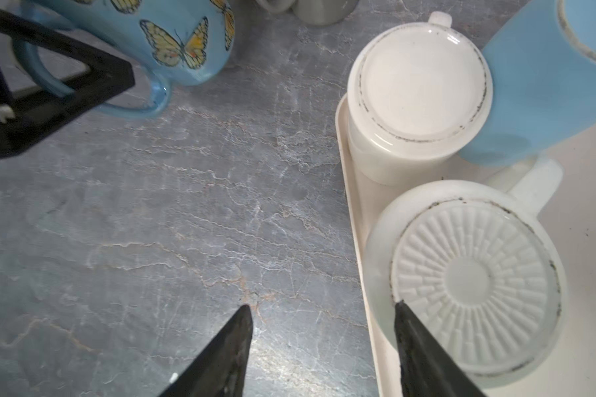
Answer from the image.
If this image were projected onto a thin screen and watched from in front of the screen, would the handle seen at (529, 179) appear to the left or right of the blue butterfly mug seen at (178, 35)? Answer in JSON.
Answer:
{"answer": "right"}
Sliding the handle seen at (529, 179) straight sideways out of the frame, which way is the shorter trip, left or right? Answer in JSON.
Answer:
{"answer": "right"}
